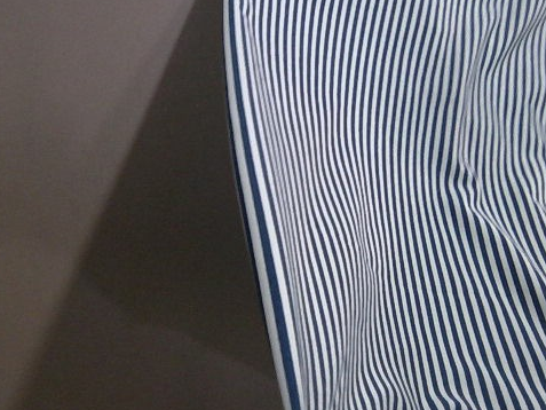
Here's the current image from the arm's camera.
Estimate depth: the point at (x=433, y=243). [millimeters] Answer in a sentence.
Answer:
It's about 315 mm away.
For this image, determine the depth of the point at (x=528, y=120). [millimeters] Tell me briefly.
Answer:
Estimated at 347 mm.
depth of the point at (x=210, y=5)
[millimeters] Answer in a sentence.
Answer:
The camera is 298 mm from the point at (x=210, y=5).
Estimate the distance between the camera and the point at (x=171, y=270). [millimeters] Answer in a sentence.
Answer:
That's 285 mm.
